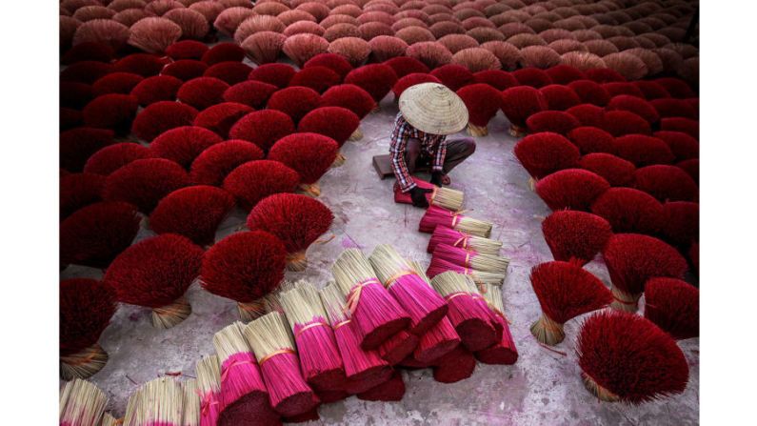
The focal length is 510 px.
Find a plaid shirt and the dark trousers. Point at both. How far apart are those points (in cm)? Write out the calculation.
Plaid shirt: pixel (427, 148), depth ≈ 309.5 cm
Dark trousers: pixel (449, 159), depth ≈ 328.4 cm
Offset in the image plane ≈ 17.3 cm
Depth offset = 328.4 - 309.5 = 18.9 cm
Total distance = √(offset in the image plane² + depth offset²) = √(17.3² + 18.9²) = 25.6 cm
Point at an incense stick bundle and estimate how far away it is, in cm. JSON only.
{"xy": [349, 345], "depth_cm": 189.4}
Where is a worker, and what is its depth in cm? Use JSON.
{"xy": [428, 137], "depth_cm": 301.7}
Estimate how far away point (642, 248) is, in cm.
226.9
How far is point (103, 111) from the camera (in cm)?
313.2
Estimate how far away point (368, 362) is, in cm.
185.0
